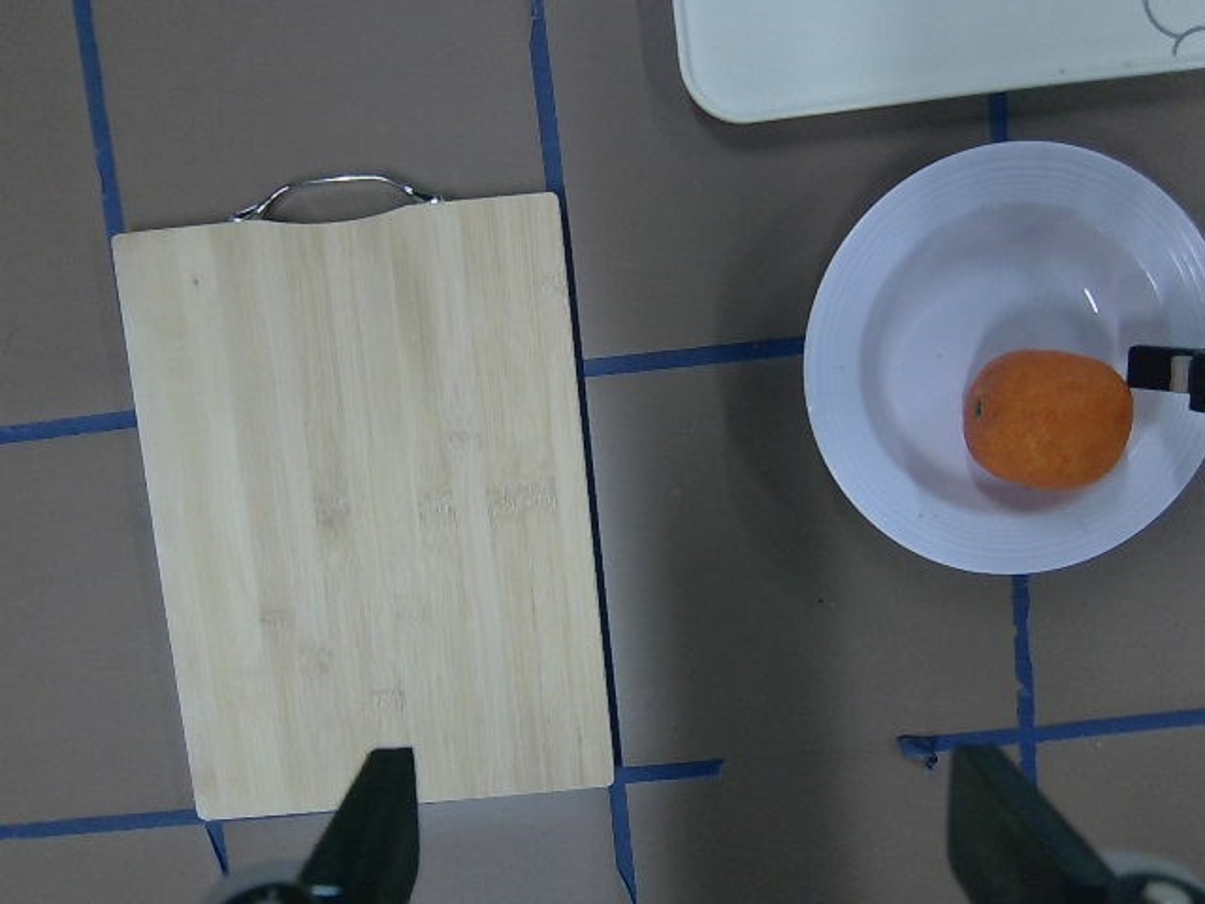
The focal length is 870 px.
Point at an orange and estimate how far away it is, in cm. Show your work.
Position in the image: (1047, 415)
Endpoints: (1048, 351), (1048, 488)
Size in the image = 488 - 351 = 137 px
Real size ≈ 6.8 cm
Depth = focal length × real size / size in the image = 870 × 6.8 / 137 = 43.2 cm
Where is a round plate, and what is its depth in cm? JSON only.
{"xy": [1019, 243], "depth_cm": 46.3}
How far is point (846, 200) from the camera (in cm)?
47.4
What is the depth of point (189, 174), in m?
0.470
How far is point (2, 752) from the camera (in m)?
0.510
